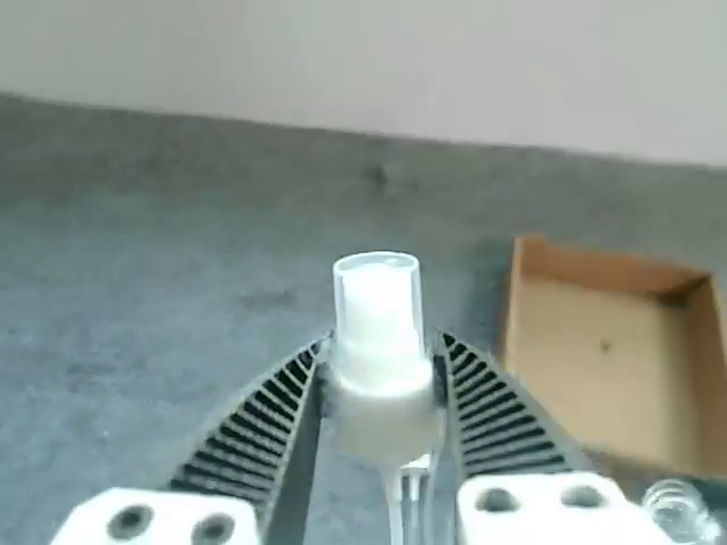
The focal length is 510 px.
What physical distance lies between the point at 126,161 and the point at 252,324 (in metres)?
0.22

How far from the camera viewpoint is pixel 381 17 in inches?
16.74

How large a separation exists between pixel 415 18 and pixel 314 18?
0.08 meters

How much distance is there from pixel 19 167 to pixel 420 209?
37.7 cm

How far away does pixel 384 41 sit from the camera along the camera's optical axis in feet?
1.45

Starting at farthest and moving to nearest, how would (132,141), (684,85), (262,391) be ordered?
(132,141) → (684,85) → (262,391)

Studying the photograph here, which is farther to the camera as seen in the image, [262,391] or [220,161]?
[220,161]

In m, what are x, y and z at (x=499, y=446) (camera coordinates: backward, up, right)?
(-0.091, -0.031, 0.024)

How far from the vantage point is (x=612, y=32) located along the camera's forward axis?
0.41 m

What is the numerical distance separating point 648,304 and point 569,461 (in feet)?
1.27

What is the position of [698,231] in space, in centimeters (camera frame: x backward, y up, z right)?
(-46.4, 3.7, 30.3)

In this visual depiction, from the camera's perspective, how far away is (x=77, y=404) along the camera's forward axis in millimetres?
360

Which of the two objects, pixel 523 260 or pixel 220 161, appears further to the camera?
pixel 220 161

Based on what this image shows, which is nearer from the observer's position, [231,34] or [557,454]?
[557,454]

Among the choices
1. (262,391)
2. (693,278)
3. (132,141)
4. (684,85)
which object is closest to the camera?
(262,391)

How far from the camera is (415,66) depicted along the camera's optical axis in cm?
45.6

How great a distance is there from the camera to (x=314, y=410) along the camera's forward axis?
0.12m

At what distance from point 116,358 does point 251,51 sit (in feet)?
0.94

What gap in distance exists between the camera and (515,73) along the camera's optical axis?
17.82 inches

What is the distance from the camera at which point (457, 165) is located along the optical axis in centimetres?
49.9

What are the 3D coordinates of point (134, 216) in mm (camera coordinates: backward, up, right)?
(-454, 49, -200)

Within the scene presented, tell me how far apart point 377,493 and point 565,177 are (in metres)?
0.34

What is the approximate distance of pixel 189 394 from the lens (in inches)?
14.44
